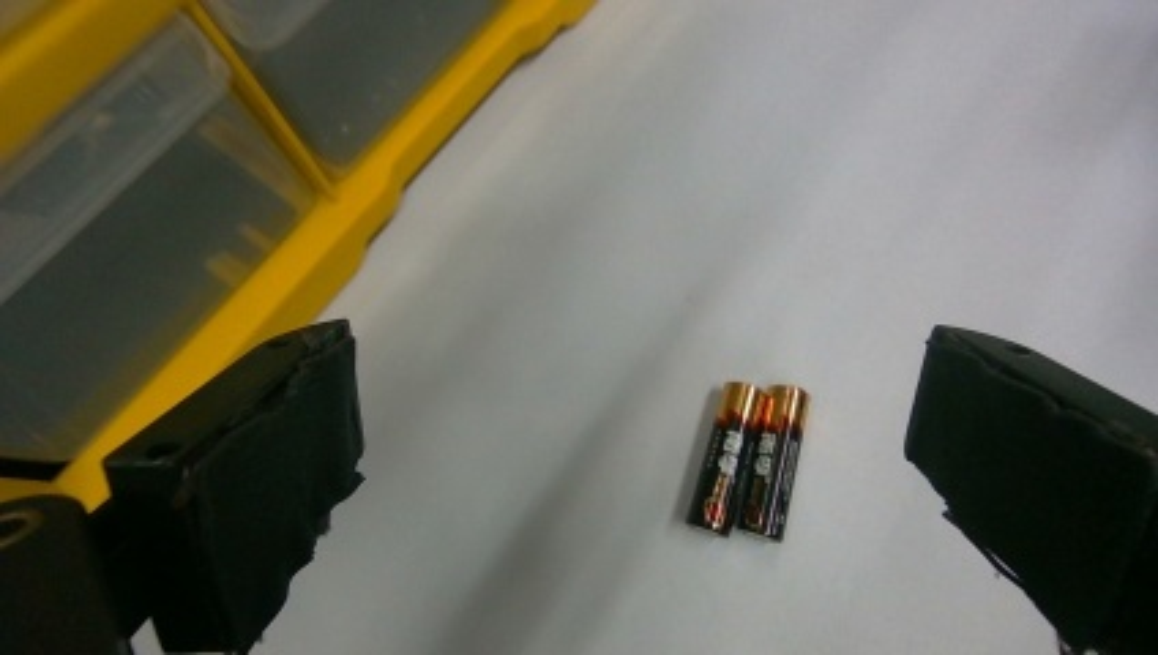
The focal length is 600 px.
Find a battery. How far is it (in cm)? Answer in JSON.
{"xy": [714, 511], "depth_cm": 18.7}
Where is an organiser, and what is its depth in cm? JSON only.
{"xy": [154, 197], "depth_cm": 15.0}
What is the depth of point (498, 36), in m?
0.232
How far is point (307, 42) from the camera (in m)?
0.165
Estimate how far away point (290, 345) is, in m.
0.082
